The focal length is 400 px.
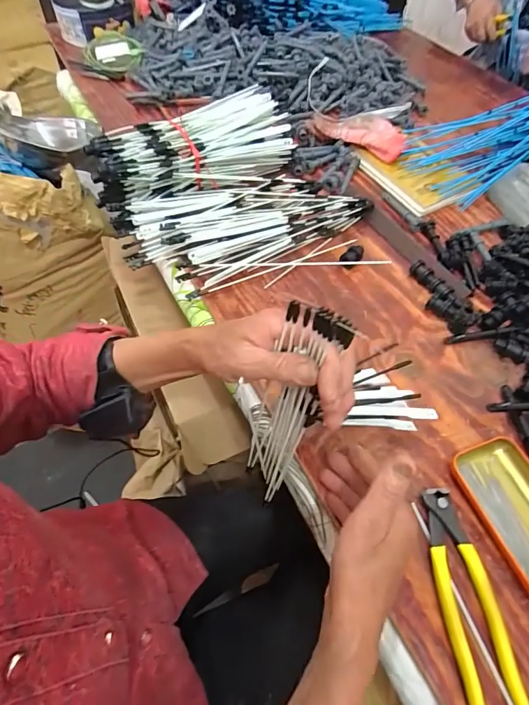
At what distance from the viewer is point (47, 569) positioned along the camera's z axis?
0.840 ft

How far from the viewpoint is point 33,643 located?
21.3cm

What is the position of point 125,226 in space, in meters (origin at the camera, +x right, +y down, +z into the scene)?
(-0.203, -0.185, 0.586)

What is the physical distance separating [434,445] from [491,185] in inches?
20.00

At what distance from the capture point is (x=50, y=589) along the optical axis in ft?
0.822

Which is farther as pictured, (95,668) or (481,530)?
(481,530)

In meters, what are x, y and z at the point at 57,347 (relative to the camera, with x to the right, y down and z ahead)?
(-0.195, -0.005, 0.379)

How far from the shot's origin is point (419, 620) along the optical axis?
13.49 inches

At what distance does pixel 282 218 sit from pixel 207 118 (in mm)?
209

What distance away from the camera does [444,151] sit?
719 mm

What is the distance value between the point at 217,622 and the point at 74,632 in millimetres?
403

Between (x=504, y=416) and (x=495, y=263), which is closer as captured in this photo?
(x=504, y=416)

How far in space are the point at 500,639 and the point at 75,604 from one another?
0.336 metres

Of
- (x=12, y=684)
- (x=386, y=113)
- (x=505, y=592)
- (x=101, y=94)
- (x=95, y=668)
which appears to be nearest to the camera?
(x=12, y=684)

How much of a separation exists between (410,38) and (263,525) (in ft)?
4.685

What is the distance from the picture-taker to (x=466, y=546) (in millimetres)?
367

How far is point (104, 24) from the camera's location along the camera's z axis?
3.189 ft

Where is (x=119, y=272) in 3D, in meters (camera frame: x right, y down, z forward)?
(-0.248, -0.137, 0.688)

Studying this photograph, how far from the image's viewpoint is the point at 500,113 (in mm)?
712

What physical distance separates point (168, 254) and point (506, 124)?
0.641 metres

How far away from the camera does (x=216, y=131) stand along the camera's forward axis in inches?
24.07

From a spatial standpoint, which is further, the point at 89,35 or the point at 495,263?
the point at 89,35

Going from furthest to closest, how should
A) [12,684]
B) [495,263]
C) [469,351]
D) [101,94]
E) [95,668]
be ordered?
[101,94]
[495,263]
[469,351]
[95,668]
[12,684]
